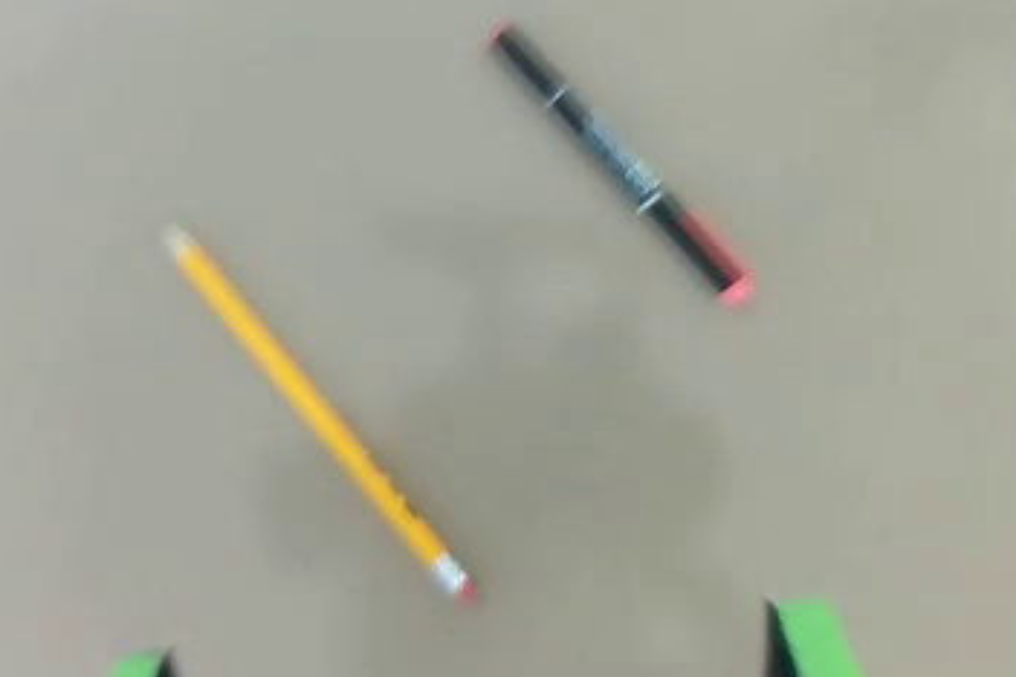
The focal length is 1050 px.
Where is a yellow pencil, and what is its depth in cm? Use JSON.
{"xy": [186, 253], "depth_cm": 39.8}
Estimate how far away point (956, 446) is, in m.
0.38
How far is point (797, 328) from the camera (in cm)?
38.0
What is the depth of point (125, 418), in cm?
40.7
